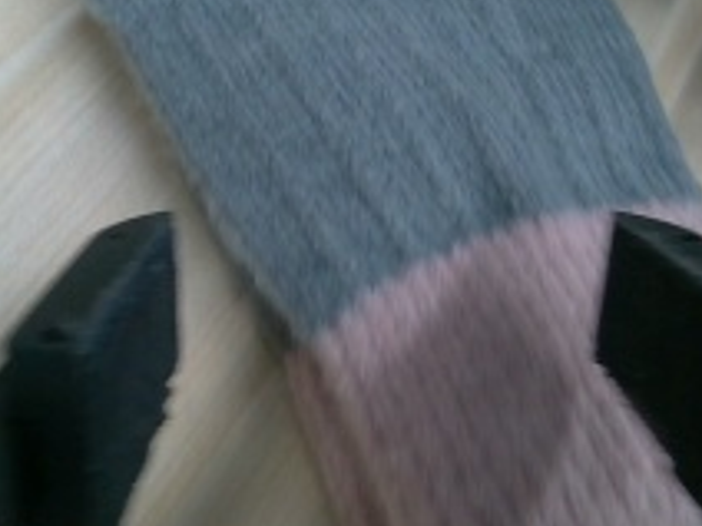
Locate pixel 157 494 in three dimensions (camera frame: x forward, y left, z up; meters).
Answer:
(0.130, 0.035, -0.041)

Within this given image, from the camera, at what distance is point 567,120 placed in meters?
0.16

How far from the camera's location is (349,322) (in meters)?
0.14

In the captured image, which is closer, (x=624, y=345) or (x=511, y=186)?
(x=624, y=345)

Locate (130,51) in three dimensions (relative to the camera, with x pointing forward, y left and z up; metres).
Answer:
(0.145, 0.046, 0.044)

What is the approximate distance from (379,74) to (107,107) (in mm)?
58

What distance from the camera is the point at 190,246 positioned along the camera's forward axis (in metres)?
0.14

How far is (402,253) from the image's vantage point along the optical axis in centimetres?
14.2

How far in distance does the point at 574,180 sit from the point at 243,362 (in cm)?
7.8

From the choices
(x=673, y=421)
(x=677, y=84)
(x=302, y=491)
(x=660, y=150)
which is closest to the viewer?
(x=673, y=421)

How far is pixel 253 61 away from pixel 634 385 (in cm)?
9.8

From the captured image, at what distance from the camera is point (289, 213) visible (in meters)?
0.14

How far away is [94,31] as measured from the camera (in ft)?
0.51

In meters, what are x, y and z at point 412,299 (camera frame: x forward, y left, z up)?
(0.139, -0.012, -0.007)

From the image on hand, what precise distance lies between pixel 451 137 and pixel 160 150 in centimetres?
6.2

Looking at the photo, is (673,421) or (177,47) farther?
(177,47)

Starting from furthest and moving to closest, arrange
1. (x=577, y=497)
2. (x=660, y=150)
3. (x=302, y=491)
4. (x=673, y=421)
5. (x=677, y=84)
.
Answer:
1. (x=677, y=84)
2. (x=660, y=150)
3. (x=302, y=491)
4. (x=577, y=497)
5. (x=673, y=421)

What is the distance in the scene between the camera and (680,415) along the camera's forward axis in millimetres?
84

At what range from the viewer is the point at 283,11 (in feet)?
0.51

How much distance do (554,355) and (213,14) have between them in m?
0.10

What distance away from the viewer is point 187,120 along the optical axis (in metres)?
0.14

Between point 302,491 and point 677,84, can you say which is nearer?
point 302,491
